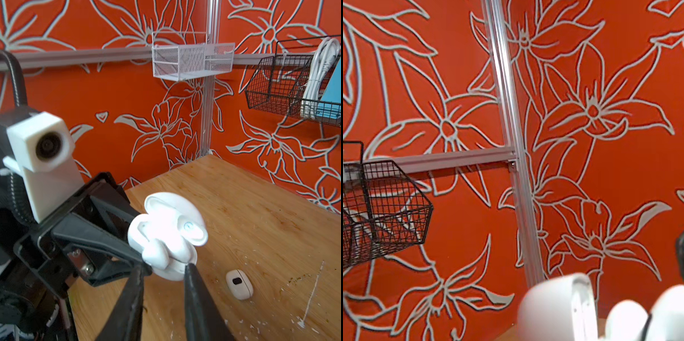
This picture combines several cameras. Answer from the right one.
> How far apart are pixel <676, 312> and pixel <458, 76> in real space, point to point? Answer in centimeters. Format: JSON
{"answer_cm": 87.6}
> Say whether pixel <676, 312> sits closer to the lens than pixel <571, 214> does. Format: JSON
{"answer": true}
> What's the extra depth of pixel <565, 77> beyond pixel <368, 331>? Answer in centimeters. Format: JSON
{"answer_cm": 17.6}
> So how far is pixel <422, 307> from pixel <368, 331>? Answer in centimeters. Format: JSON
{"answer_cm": 10.1}
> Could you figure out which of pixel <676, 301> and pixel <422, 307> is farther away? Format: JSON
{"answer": "pixel <422, 307>"}
